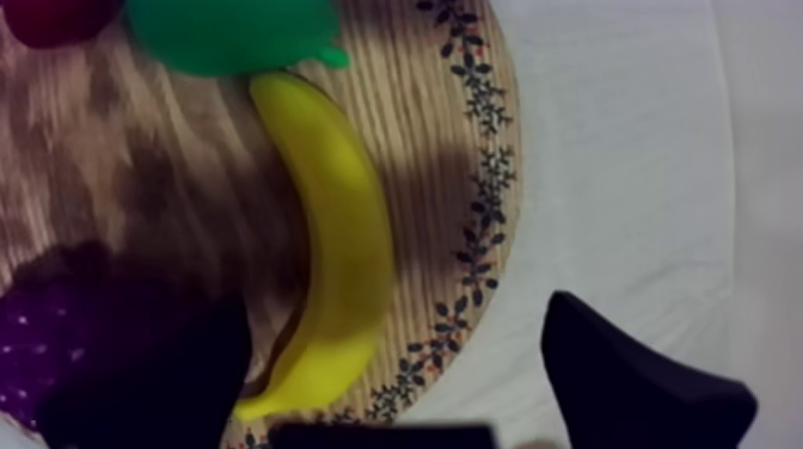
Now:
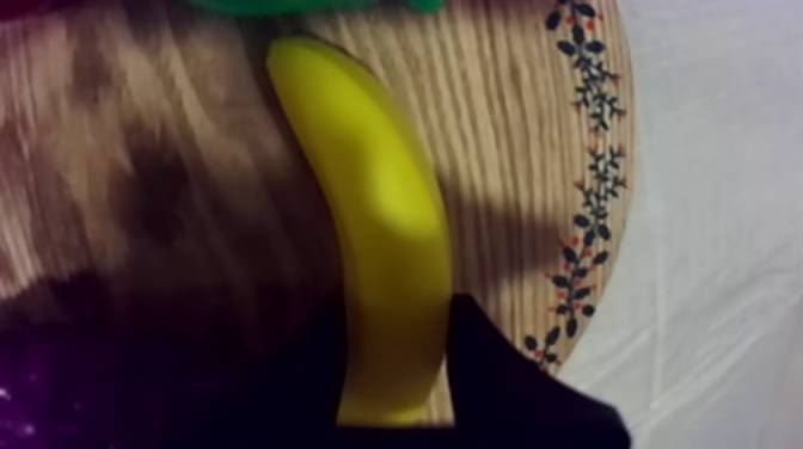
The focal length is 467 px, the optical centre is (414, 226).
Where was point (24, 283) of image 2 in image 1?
[39, 250]
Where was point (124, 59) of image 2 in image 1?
[128, 81]
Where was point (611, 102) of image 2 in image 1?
[498, 111]
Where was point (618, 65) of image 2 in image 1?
[504, 82]
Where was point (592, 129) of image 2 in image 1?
[482, 133]
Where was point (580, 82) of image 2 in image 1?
[470, 97]
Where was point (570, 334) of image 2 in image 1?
[477, 304]
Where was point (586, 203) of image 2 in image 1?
[481, 193]
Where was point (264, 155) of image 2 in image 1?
[228, 154]
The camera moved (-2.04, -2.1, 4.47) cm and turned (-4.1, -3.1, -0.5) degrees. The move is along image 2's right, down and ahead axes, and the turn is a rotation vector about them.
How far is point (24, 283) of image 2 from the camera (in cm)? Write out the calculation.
In image 1: (39, 250)
Lens distortion: too large to triangulate
Estimated depth ≈ 11.3 cm
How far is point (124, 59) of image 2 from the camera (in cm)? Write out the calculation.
In image 1: (128, 81)
Lens distortion: too large to triangulate
Estimated depth ≈ 10.8 cm
